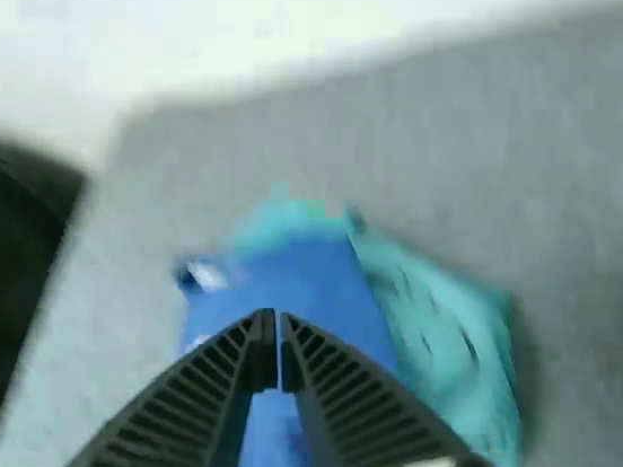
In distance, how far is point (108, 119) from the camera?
0.662 metres

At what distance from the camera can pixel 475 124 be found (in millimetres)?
419

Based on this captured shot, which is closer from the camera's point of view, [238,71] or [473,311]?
[473,311]

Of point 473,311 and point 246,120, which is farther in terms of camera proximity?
point 246,120

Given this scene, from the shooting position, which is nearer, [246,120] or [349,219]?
[349,219]

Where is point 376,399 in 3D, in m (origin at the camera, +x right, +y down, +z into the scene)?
(0.012, 0.031, 0.096)

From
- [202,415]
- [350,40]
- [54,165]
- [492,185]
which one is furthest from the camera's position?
[54,165]

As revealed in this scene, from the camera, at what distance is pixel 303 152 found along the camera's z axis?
1.579 ft

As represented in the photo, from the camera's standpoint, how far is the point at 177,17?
20.28 inches

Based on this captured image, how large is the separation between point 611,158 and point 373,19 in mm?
252

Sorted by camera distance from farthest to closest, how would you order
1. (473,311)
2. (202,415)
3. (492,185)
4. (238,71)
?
(238,71) → (492,185) → (473,311) → (202,415)

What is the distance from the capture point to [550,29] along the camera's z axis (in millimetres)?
442

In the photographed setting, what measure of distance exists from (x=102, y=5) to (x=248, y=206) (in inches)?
10.16

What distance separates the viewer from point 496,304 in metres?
0.320

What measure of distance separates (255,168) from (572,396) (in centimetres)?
32.7

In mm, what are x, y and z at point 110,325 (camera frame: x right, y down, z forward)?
(-187, 85, 470)

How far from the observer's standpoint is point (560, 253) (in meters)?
0.338

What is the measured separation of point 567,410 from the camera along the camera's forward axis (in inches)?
11.53

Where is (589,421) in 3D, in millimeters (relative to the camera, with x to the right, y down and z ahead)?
(155, 105, 286)

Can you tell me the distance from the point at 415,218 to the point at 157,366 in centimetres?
24.4

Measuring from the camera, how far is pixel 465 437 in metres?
0.254

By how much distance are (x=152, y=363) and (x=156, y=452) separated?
1.212 ft

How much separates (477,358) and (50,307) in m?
0.436
